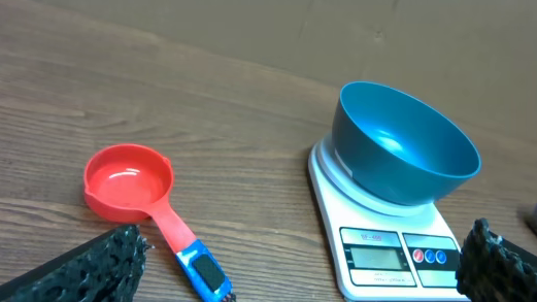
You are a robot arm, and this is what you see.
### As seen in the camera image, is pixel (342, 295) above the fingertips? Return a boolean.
False

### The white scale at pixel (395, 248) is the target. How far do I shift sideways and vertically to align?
Right by 0.084 meters and down by 0.177 meters

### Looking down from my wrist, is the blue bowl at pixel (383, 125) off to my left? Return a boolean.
False

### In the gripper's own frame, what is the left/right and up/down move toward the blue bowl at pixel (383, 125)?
Right by 0.101 meters and down by 0.125 meters

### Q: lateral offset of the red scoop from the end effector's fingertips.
Left by 0.152 meters

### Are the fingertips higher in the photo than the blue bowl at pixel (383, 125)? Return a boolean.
False

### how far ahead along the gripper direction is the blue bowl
0.332 meters

